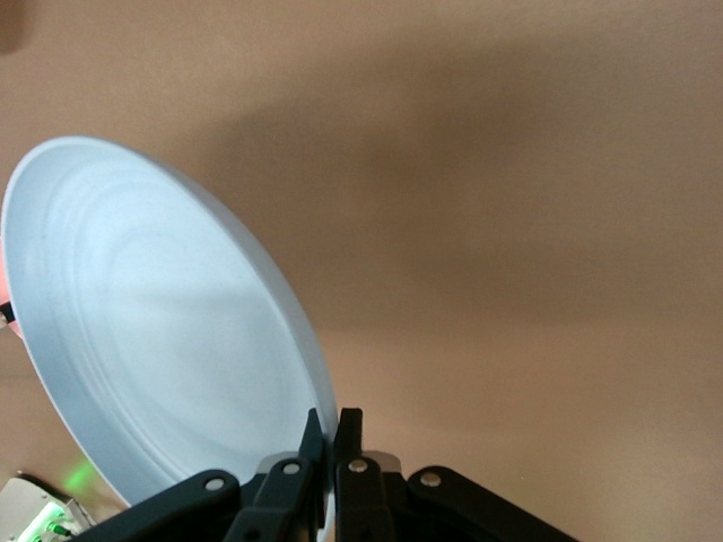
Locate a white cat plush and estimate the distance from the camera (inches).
No white cat plush in view, so I can't say.
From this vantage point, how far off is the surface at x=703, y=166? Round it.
The surface at x=703, y=166 sits about 11 in away.
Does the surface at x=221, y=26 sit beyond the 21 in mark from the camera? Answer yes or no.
no
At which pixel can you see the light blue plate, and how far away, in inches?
x=158, y=339, 9 in
